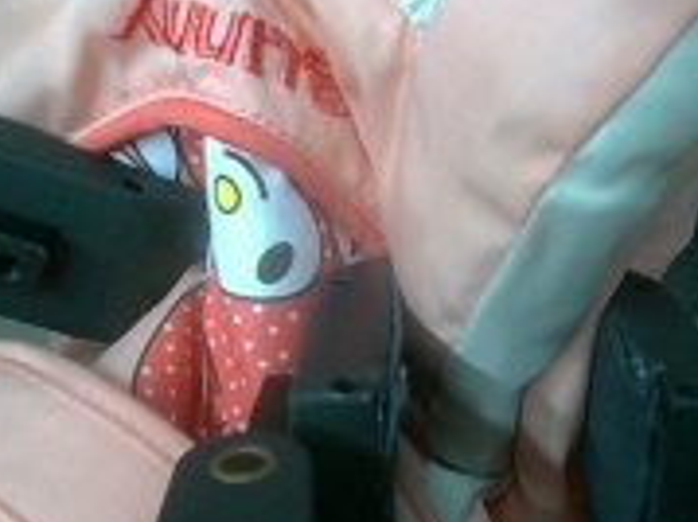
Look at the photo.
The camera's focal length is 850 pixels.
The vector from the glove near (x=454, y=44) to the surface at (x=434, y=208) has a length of 1.6 cm.
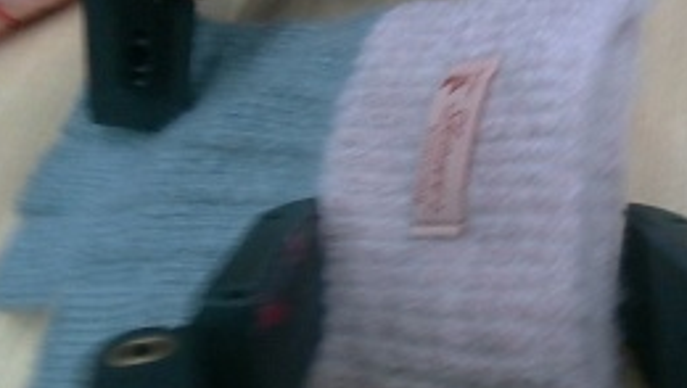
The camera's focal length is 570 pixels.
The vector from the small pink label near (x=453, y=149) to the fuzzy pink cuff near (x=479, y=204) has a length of 1.1 cm.
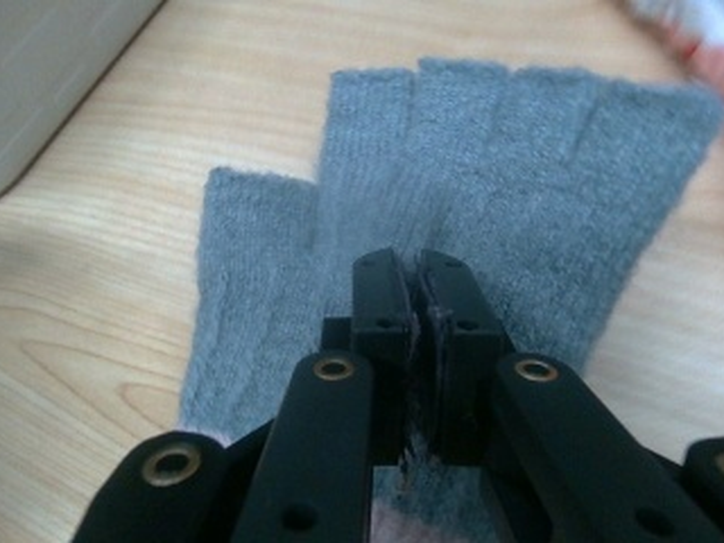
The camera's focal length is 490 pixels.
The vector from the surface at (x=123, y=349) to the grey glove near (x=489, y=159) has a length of 13.7 cm.
